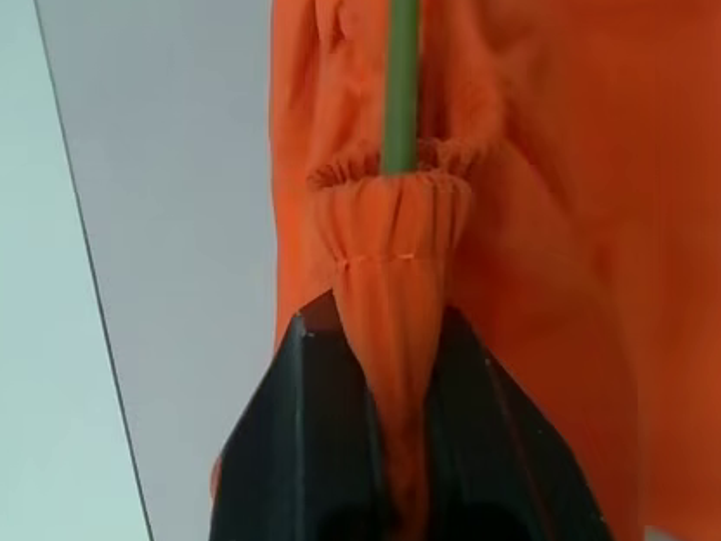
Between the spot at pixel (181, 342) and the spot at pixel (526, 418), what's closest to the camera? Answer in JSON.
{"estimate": "spot at pixel (526, 418)"}
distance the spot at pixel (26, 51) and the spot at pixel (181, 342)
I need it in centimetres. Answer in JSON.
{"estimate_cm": 24.2}
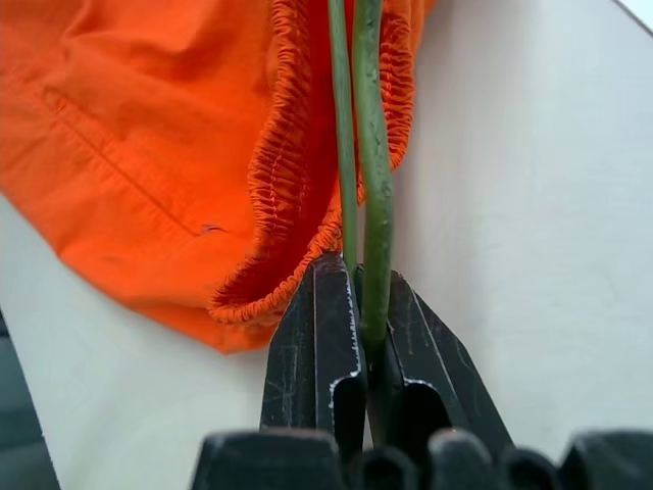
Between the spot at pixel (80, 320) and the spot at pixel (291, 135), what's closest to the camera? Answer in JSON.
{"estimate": "spot at pixel (291, 135)"}
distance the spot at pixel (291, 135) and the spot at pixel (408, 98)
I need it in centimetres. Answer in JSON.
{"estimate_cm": 3.4}
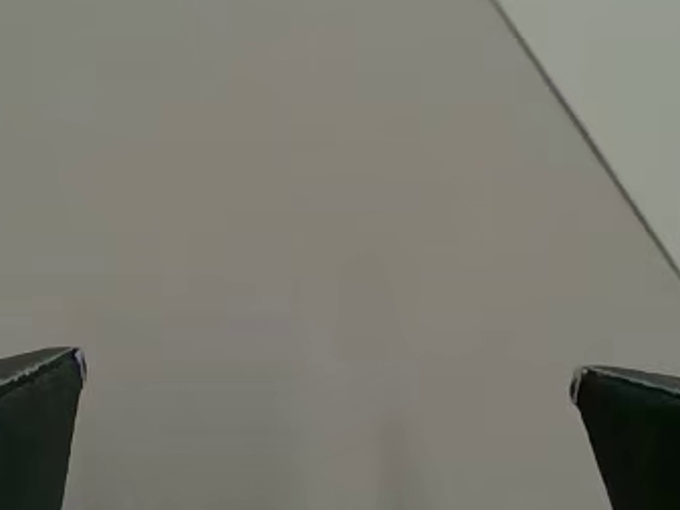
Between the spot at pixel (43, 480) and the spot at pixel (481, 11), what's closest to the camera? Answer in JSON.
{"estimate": "spot at pixel (43, 480)"}
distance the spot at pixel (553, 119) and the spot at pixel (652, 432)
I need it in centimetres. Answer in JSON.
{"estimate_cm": 23.2}
